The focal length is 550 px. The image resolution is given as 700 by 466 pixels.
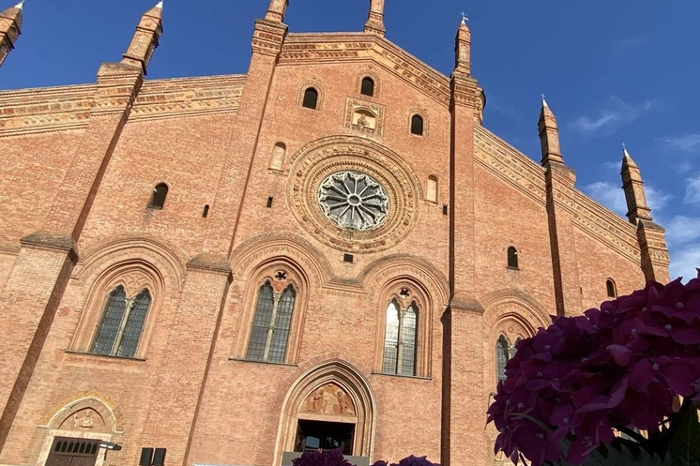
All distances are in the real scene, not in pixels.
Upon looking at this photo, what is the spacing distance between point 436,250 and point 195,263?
688 centimetres

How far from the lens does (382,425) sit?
13981 millimetres

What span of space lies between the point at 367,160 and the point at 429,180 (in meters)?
2.12

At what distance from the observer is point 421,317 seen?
15860 millimetres

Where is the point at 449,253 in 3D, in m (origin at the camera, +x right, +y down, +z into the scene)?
(3.14, 0.65, 16.80)

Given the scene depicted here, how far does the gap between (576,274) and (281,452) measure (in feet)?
33.9

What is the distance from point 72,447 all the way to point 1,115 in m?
9.34

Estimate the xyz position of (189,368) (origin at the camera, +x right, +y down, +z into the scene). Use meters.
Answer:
(-3.65, 3.17, 13.33)

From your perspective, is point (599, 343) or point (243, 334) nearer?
point (599, 343)

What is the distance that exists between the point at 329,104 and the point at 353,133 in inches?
52.8

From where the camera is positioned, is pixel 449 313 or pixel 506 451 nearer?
pixel 506 451

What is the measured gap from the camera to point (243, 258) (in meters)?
15.5

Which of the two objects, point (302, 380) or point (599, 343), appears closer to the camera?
point (599, 343)

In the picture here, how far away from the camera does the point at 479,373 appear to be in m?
14.4

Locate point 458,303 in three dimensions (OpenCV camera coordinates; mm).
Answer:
(3115, 2001, 15288)

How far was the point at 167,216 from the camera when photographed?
52.5 feet

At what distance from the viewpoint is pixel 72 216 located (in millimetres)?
15033

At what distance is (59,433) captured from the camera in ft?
42.9

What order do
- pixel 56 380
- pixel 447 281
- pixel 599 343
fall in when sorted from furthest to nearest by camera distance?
pixel 447 281
pixel 56 380
pixel 599 343

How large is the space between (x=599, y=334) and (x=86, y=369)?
48.2 ft

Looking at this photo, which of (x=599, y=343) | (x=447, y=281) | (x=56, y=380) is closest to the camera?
(x=599, y=343)

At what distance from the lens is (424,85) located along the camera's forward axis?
20257 mm

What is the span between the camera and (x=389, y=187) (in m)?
17.9
